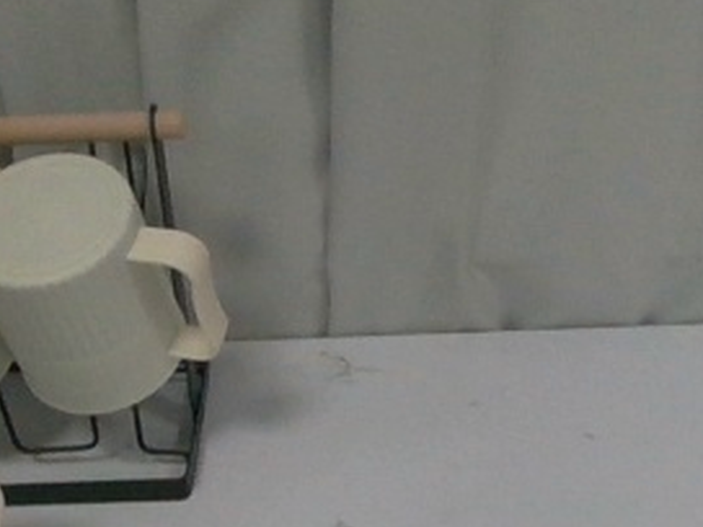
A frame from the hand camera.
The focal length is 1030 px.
From the viewpoint of this photo, the surface at column 246, row 440 is 544 millimetres away.
Relative to the camera, the surface at column 466, row 300 sits at a depth of 621 millimetres.
The Euclidean distance from the surface at column 246, row 440 to the surface at column 432, row 151 measures 184 millimetres.
The z-distance from the camera to the surface at column 412, row 40 is 518 millimetres.
The surface at column 432, row 417 lies at roughly 560 millimetres from the camera.
From the surface at column 412, row 40 to the surface at column 644, row 184 it is 161 millimetres.
